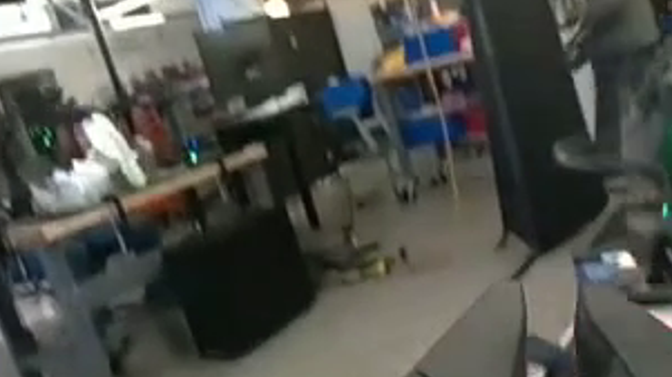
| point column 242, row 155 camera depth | 4.3 m |
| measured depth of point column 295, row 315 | 3.9 m |
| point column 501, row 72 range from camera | 3.6 m |
